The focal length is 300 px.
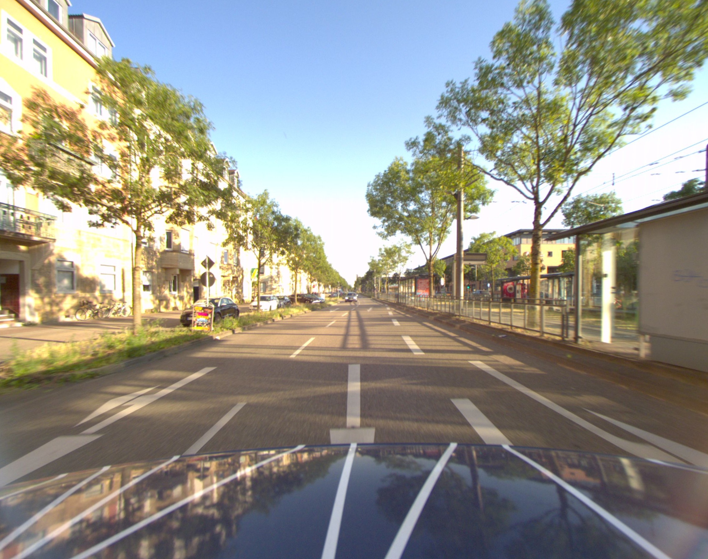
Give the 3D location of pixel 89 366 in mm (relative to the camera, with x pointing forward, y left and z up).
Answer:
(6058, 5528, -1829)

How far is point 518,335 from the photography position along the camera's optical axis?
27.9ft

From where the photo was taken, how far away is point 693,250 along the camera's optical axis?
4.15m

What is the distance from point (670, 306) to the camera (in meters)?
4.41

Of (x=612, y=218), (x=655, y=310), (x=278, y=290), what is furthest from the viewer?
(x=278, y=290)

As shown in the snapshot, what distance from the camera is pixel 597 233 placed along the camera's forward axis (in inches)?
220

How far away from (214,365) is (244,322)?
8323mm

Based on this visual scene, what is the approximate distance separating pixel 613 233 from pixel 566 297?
22032 millimetres

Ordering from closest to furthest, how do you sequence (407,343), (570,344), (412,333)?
(570,344) < (407,343) < (412,333)

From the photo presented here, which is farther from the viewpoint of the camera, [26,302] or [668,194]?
[668,194]

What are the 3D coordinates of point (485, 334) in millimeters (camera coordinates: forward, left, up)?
(9574, -4305, -1807)

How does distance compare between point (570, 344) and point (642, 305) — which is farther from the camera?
point (570, 344)

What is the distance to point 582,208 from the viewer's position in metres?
20.5

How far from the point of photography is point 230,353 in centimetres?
835

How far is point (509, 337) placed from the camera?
8.44m

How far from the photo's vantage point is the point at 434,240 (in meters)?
21.9

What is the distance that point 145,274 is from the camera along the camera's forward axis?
22.0 m

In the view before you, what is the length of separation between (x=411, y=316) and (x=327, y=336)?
8.54 meters

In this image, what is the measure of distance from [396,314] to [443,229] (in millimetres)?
7834

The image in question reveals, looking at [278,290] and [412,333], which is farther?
[278,290]

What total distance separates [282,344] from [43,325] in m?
13.8

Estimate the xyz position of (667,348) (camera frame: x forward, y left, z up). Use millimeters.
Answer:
(4388, -4714, -1045)

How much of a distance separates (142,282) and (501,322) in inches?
931
